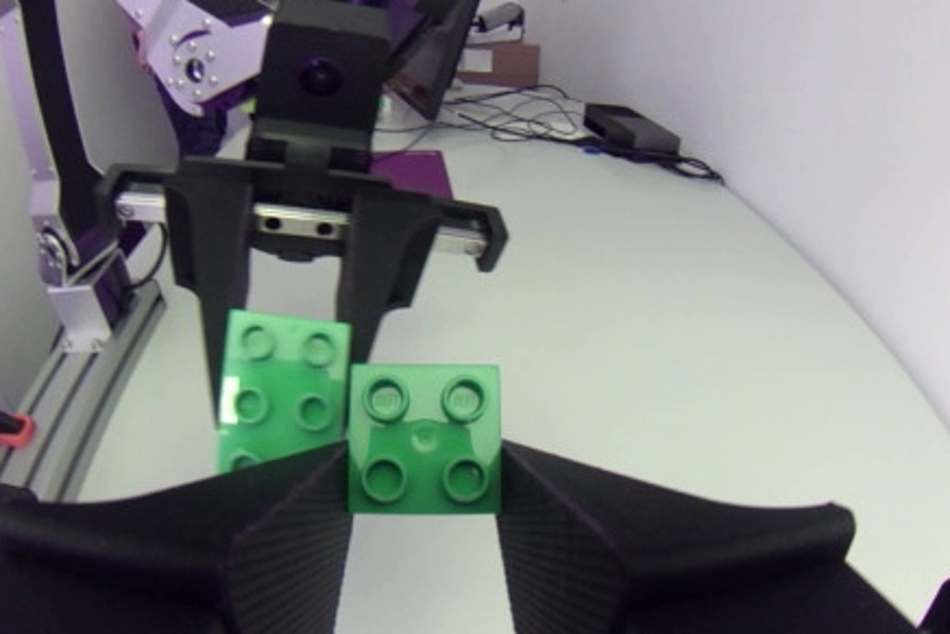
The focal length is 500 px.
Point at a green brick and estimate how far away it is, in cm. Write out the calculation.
Location: (423, 408)
Edge pixels: (349, 439), (500, 439)
Size in the image = 500 - 349 = 151 px
Real size: about 3.2 cm
Depth = focal length * real size / size in the image = 500 * 3.2 / 151 = 10.6 cm
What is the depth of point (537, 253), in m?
0.581
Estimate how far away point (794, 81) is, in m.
0.569
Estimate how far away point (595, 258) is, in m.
0.578
